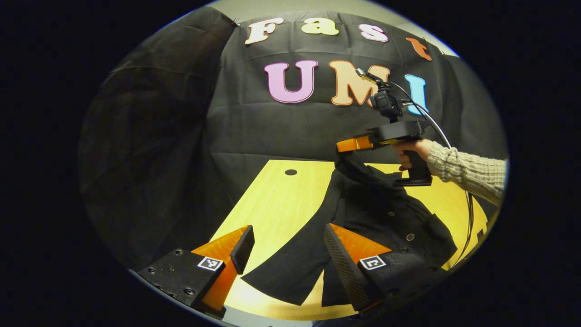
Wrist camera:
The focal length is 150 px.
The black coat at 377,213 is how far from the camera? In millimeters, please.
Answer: approx. 298mm
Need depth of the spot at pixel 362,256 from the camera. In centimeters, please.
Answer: approx. 7.1cm
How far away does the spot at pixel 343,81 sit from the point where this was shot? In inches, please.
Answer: approx. 22.0in
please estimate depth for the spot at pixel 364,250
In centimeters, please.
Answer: approx. 7.7cm
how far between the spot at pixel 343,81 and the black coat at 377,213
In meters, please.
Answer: approx. 0.664m
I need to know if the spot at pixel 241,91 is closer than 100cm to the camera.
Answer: yes
